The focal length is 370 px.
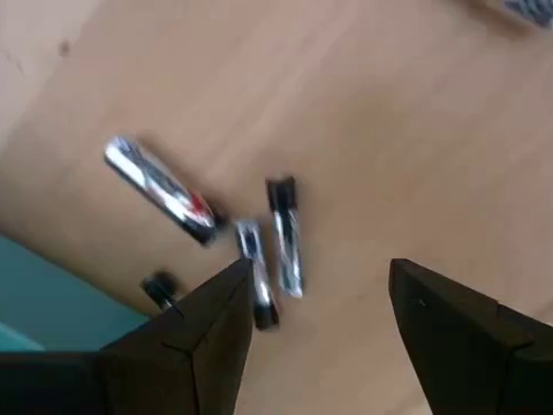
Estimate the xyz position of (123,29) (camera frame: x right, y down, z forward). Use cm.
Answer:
(-5.5, -6.4, 13.5)

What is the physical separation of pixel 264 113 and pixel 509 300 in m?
0.11

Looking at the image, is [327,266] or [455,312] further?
[327,266]

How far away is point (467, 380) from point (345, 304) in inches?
2.99

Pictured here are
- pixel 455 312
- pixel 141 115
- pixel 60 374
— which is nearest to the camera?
pixel 60 374

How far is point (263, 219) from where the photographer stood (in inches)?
5.56

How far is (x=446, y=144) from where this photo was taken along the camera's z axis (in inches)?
4.77

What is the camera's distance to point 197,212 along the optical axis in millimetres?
137

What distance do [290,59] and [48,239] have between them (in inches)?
5.07

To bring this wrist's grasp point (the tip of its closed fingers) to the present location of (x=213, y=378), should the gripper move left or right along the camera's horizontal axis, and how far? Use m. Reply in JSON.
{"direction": "left", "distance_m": 0.026}

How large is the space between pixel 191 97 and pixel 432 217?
0.313 feet

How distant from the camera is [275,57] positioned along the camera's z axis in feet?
0.41

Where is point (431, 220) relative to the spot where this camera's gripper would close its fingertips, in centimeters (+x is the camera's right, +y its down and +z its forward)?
(4.1, -1.6, 1.9)

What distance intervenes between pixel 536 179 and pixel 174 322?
118 mm

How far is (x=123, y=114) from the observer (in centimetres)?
14.3

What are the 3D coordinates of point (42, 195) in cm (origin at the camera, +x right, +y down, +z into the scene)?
(-10.0, -0.5, 16.0)

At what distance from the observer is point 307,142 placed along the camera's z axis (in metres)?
0.13

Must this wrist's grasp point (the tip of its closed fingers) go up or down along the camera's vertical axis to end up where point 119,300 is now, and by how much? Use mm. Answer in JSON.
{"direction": "down", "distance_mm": 20}

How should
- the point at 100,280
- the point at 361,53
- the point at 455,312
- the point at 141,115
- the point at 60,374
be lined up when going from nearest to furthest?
1. the point at 60,374
2. the point at 455,312
3. the point at 361,53
4. the point at 141,115
5. the point at 100,280

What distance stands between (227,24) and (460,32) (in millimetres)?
75

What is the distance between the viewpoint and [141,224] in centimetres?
15.3

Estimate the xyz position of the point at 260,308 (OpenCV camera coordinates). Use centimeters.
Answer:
(-0.6, 3.8, 14.2)

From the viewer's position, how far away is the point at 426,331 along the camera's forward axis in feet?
0.27

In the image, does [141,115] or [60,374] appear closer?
[60,374]

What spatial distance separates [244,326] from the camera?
3.87 inches

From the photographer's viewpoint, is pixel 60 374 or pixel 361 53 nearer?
pixel 60 374

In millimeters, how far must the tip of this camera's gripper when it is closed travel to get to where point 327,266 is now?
32
